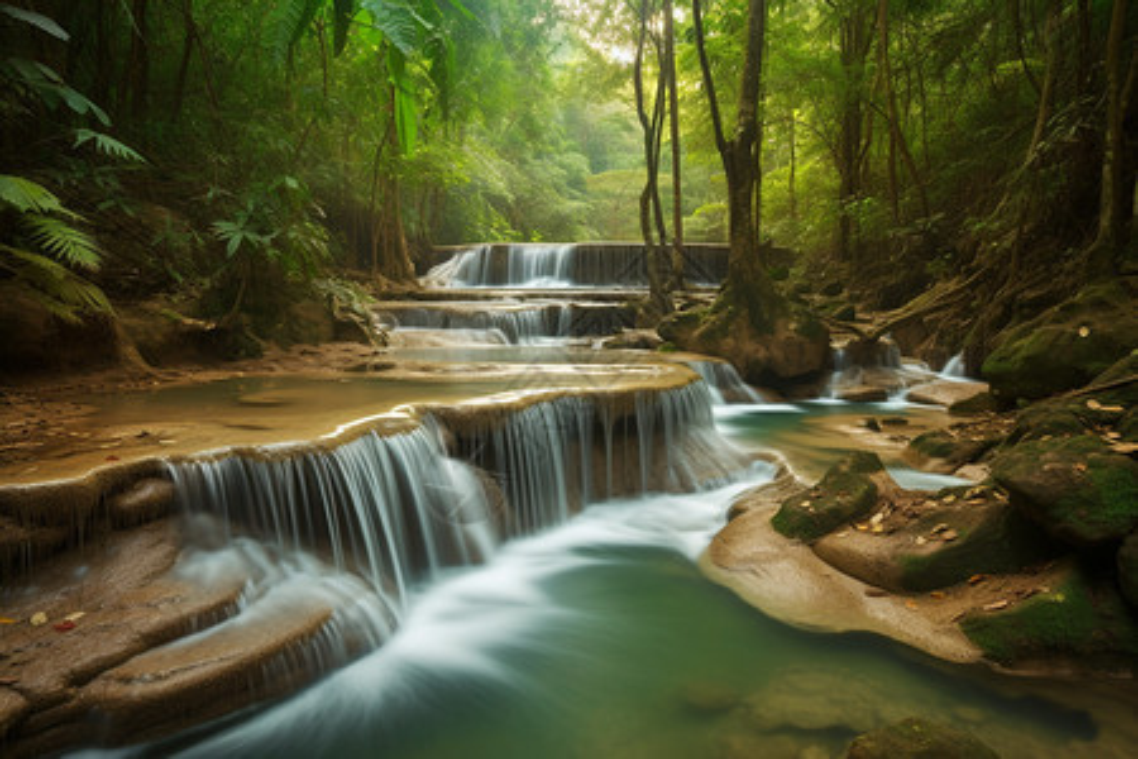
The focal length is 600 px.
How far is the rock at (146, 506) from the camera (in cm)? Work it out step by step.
Opposite edges: (108, 515), (176, 490)
Physical span ≈ 36.0 cm
Apparent span = √((176 − 108)² + (515 − 490)²) = 72 px
Depth = focal length × physical span / apparent span = 600 × 36.0 / 72 = 300.0 cm
